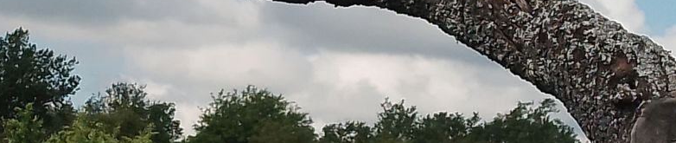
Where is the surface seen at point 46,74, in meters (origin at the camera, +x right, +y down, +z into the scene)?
(-11.72, 0.12, 42.73)

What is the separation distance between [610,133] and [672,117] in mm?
201

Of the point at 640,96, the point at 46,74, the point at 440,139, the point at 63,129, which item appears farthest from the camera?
the point at 46,74

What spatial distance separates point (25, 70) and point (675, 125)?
135ft

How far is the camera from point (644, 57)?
3054 mm

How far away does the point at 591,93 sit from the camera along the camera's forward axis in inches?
121

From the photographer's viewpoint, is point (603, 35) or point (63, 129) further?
point (63, 129)

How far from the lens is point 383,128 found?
42.0m

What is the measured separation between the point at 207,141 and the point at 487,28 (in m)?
31.6

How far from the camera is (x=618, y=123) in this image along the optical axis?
2981 mm

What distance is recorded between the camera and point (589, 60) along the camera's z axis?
3.10 meters

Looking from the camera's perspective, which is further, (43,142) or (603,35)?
(43,142)

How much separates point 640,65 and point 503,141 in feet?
113

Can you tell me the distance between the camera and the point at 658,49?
3079mm

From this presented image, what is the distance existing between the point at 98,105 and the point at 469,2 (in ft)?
145

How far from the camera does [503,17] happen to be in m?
3.29

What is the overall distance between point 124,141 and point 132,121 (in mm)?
18331

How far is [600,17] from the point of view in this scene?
318 cm

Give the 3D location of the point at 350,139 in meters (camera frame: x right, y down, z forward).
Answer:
(0.39, 2.30, 37.54)

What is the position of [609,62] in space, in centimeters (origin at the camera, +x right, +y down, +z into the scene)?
(71, -2, 306)

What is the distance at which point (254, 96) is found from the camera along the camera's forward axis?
4071cm

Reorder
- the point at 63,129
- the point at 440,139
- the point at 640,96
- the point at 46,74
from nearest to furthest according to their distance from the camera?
1. the point at 640,96
2. the point at 63,129
3. the point at 440,139
4. the point at 46,74

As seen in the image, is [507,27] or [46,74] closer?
[507,27]
